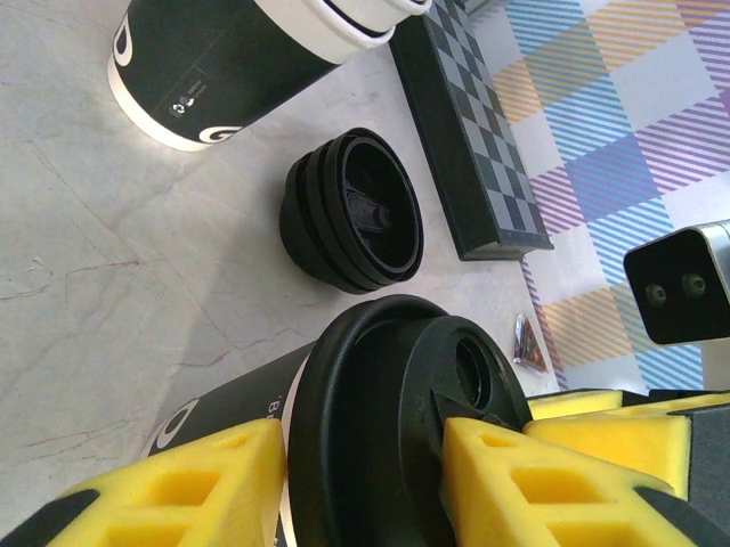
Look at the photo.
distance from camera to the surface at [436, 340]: 107 mm
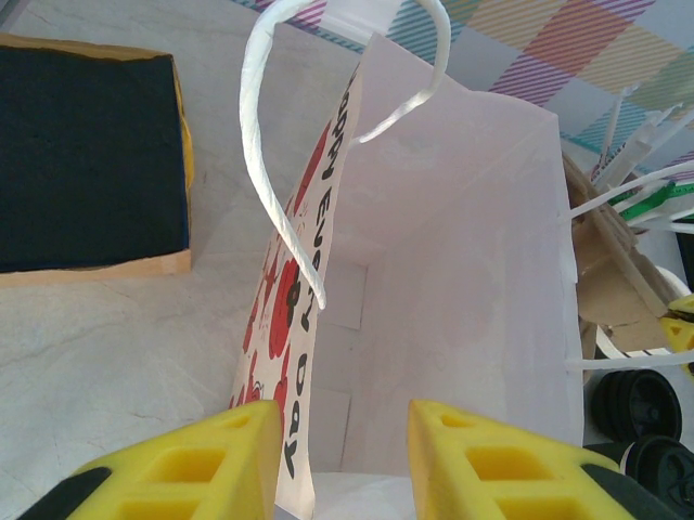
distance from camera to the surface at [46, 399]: 328 mm
